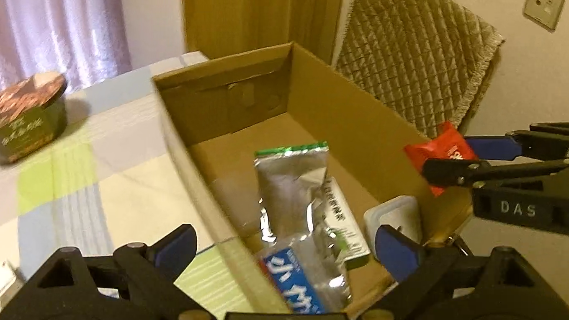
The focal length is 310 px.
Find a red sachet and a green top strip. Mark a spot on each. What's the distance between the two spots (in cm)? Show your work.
Red sachet: at (450, 145), depth ≈ 21.4 cm
Green top strip: at (320, 145), depth ≈ 32.6 cm
Gap across the image ≈ 8.9 cm
Depth gap = 32.6 - 21.4 = 11.2 cm
Total distance = sqrt(gap across the image^2 + depth gap^2) = sqrt(8.9^2 + 11.2^2) = 14.3 cm
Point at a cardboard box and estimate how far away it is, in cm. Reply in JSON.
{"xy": [236, 105], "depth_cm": 44.6}
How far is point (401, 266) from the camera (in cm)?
11.2
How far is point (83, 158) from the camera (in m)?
0.411
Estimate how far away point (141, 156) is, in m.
0.425
